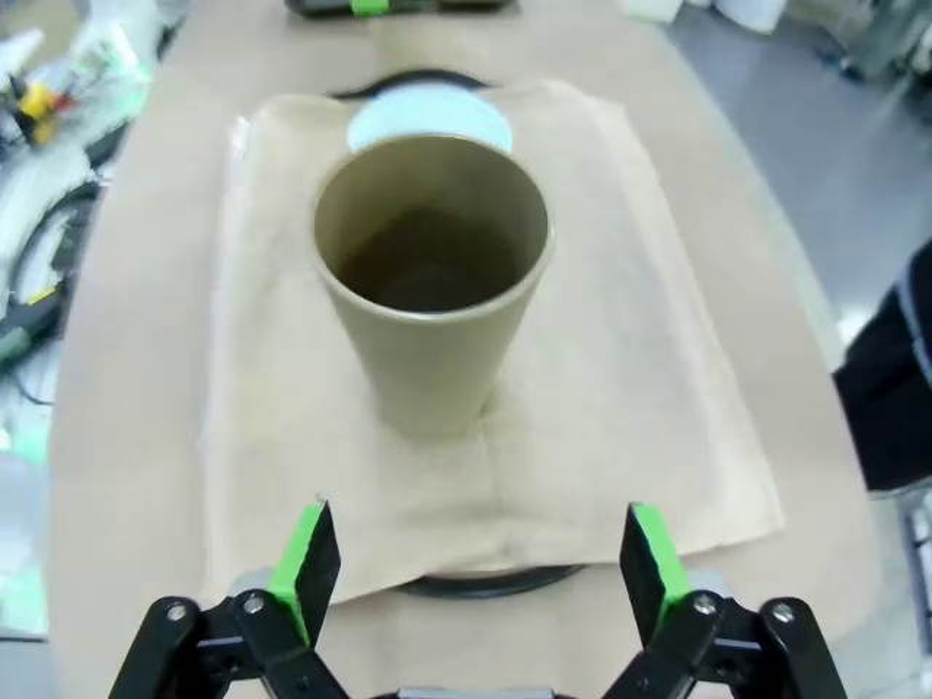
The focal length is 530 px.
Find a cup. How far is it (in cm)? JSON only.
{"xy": [431, 236], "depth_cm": 24.1}
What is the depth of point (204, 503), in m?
0.29
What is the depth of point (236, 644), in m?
0.08
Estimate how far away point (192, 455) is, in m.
0.30
